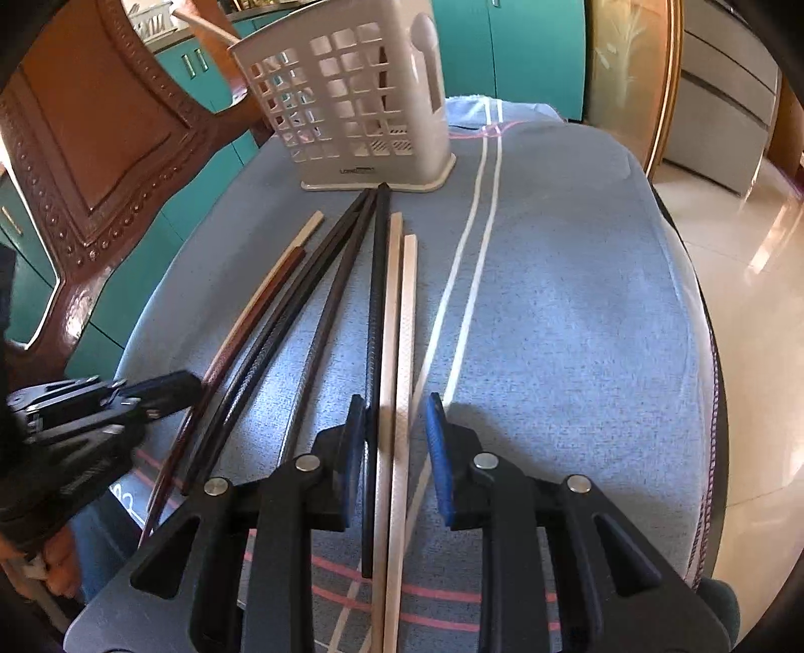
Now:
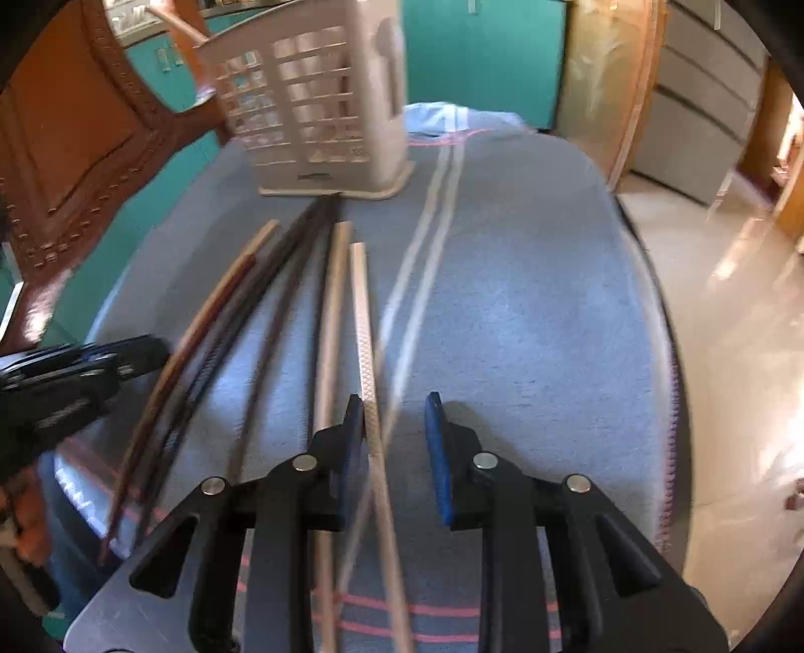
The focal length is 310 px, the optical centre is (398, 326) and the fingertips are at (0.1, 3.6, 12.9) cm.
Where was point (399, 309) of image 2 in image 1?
[451, 298]
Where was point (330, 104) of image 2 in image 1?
[371, 99]
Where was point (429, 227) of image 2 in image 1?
[474, 218]
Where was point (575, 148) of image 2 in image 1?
[610, 137]
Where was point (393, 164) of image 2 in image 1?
[438, 156]
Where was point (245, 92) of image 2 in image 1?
[283, 89]
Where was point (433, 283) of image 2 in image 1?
[481, 272]
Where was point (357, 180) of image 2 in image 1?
[402, 173]
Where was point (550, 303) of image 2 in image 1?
[595, 290]
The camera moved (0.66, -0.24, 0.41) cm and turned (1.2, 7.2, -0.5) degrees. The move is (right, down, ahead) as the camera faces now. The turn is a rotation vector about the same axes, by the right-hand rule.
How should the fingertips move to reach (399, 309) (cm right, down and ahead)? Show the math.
Same point in image 1: (451, 298)
Lens distortion: small
With the camera's turn undone = (451, 298) rotated by (-1.2, -7.2, 0.5) degrees = (412, 305)
Parallax in x = 412 - 399 = 13 px
Pixels from centre = 412 - 398 = 14 px
Depth = (focal length * move right - pixels from centre * move ahead) / parallax = (310 * 0.66 - 14 * 0.41) / 13 = (204.6 - 5.74) / 13 = 198.86 / 13 = 15.3 cm
Right of the camera = (x - centre x) * depth / focal length = (399 - 398) * 15.3 / 310 = 0.0 cm
Down from the camera = (y - centre y) * depth / focal length = (309 - 326) * 15.3 / 310 = -0.8 cm
Offset = (right, down, depth) - fingertips = (0.0, -0.8, 15.3) - (0.1, 3.6, 12.9) = (-0.1, -4.4, 2.4) cm
Between the fingers? no
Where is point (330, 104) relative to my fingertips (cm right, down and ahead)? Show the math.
Same point in image 1: (371, 99)
Lens distortion: too large to triangulate
Estimated depth ~ 15.6 cm
Right of the camera ~ -4.3 cm
Down from the camera ~ -14.1 cm
Offset = (right, down, depth) - fingertips = (-4.3, -14.1, 15.6) - (0.1, 3.6, 12.9) = (-4.4, -17.7, 2.7) cm
Between the fingers? no
